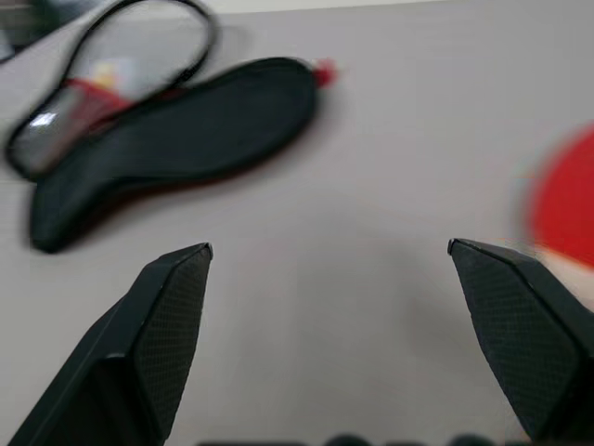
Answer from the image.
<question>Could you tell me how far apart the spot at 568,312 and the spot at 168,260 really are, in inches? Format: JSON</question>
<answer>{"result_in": 3.1}</answer>
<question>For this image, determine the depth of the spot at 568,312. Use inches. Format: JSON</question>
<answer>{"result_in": 2.5}</answer>
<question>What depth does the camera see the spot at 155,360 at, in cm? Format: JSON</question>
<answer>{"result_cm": 6.5}</answer>
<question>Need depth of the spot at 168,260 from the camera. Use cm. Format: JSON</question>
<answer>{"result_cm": 8.3}</answer>
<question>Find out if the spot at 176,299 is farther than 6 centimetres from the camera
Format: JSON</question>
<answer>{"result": true}</answer>
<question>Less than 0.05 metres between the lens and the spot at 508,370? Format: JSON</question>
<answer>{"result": false}</answer>
